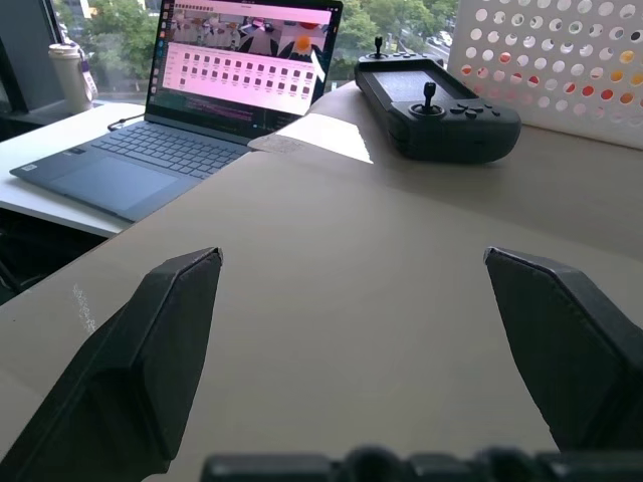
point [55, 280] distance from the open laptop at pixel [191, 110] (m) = 0.517
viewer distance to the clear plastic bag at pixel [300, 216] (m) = Not in view
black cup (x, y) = Not found
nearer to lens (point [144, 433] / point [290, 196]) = point [144, 433]
